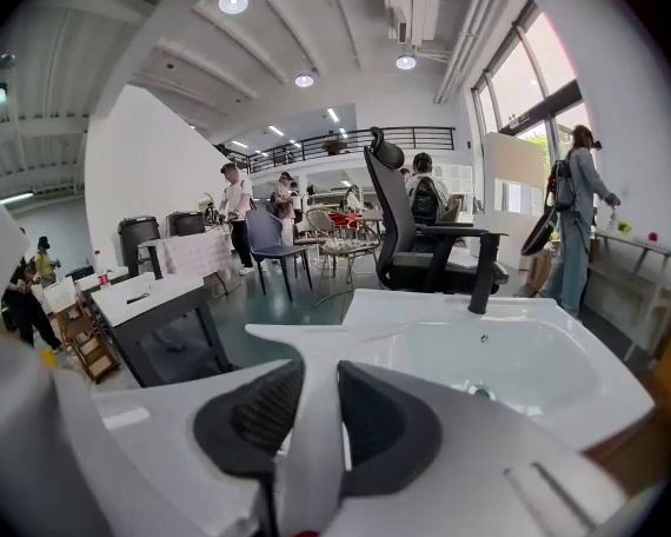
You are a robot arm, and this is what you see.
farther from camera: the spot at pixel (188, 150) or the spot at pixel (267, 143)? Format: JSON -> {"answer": "spot at pixel (267, 143)"}
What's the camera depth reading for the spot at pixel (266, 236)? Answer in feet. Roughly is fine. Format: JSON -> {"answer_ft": 5}
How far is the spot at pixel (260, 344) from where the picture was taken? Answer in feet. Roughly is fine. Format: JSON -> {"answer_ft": 3}
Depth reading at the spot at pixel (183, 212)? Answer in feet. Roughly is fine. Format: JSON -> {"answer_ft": 7}
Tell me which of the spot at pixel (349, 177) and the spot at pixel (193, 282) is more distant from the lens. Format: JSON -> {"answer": "spot at pixel (349, 177)"}
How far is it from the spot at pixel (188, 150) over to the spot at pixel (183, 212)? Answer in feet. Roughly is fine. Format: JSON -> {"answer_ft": 5}
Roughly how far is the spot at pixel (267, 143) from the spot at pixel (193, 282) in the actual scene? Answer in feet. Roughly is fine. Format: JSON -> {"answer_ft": 24}
